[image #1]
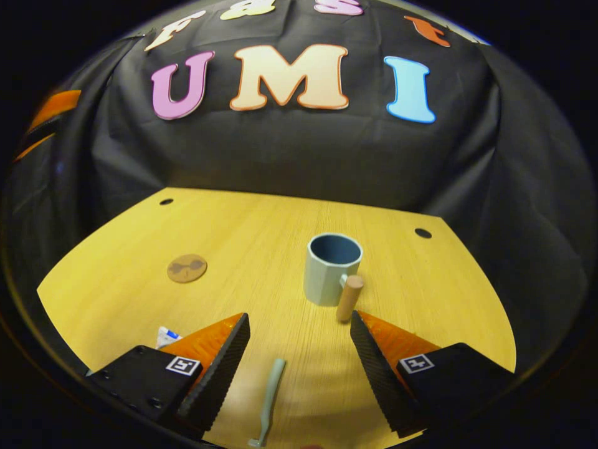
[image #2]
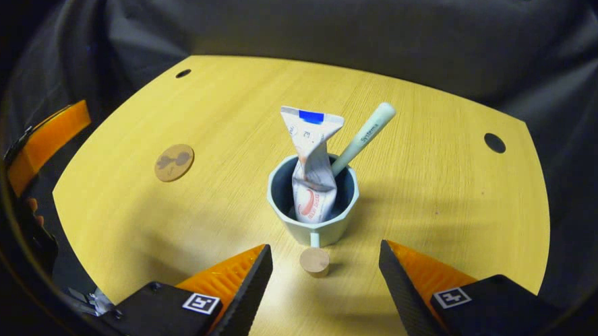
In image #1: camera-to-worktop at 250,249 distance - 16.3 inches
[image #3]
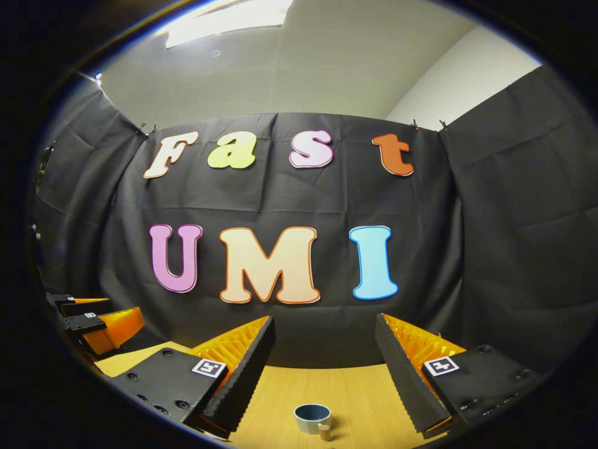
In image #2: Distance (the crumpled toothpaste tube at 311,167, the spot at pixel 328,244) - 5.0 inches
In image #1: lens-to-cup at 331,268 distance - 9.5 inches
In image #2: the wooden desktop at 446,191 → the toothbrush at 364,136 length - 8.3 inches
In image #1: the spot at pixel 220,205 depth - 23.7 inches
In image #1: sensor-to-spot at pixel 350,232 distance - 19.7 inches
